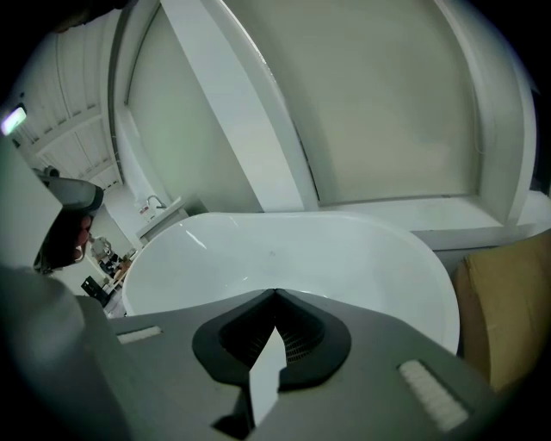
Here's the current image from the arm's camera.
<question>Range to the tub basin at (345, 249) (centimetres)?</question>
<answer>43.9</answer>
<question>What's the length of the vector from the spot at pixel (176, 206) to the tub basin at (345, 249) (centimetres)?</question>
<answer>133.6</answer>
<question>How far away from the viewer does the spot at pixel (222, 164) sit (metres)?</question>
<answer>0.777</answer>
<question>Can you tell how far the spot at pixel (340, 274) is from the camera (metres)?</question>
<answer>0.494</answer>
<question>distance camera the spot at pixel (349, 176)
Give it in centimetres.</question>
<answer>51.1</answer>
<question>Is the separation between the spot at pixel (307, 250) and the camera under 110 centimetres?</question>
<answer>Yes.</answer>
